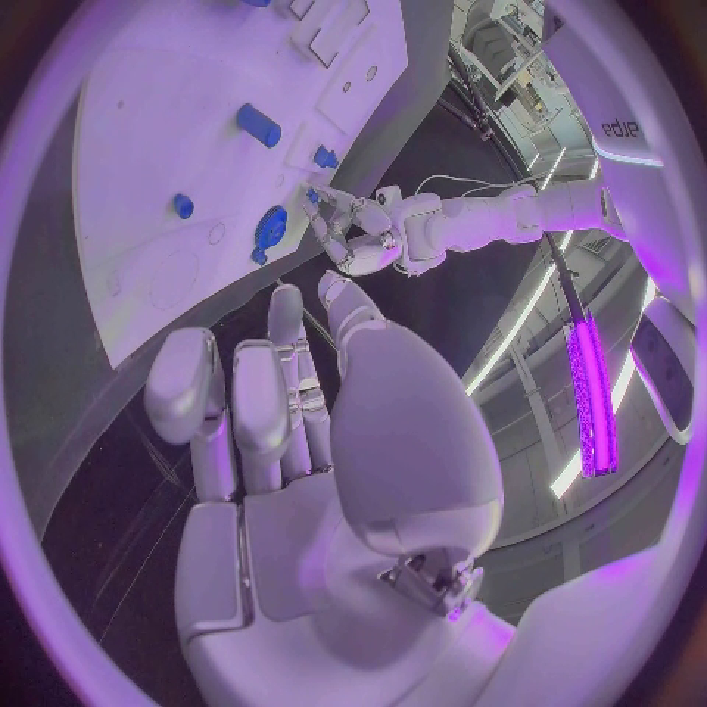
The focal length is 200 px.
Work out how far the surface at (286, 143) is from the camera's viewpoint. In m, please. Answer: It's roughly 0.176 meters from the lens.
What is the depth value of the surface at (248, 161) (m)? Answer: The depth is 0.150 meters.
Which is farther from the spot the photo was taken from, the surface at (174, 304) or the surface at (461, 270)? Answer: I think the surface at (461, 270).
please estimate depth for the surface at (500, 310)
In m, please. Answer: Approximately 0.933 meters.
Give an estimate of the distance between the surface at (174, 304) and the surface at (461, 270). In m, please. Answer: Just about 1.077 meters.
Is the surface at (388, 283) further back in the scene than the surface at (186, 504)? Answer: Yep.
